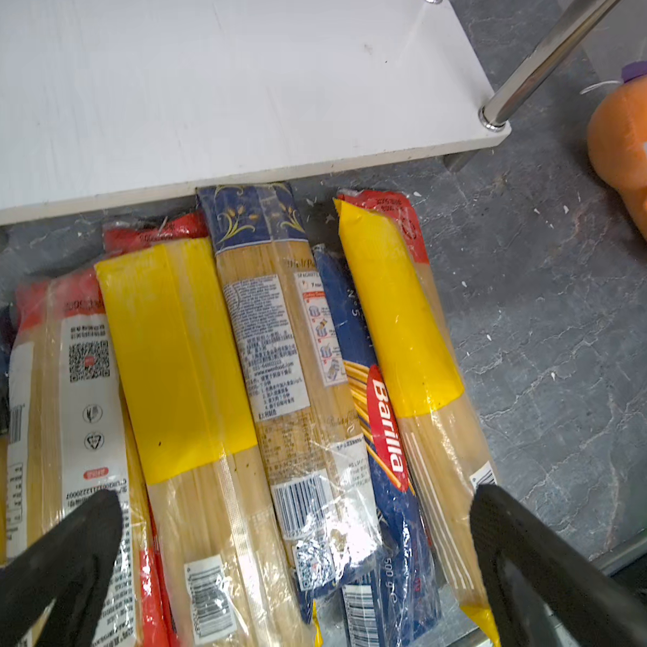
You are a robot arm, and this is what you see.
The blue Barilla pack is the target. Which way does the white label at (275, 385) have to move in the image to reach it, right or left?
right
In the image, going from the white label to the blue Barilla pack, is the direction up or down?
down
